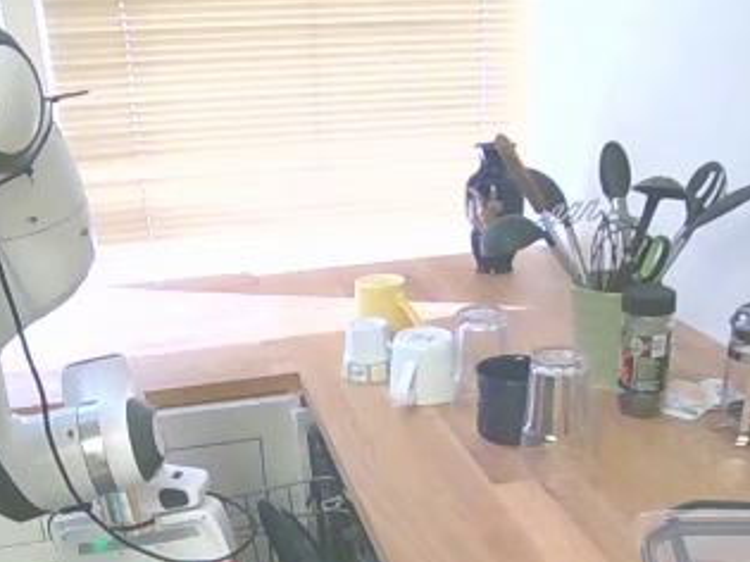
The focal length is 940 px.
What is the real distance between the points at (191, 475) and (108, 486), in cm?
14.3
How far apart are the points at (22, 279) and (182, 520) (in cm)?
35.7
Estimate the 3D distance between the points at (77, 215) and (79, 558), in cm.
43.9
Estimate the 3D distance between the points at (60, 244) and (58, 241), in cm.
0.3
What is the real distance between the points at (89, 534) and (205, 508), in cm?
14.0
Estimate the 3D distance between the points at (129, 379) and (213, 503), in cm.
16.6
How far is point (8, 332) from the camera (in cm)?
80.6
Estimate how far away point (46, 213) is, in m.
0.746
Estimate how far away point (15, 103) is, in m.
0.613
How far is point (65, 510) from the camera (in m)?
1.053
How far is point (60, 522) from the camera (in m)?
1.060
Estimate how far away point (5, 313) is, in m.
0.790
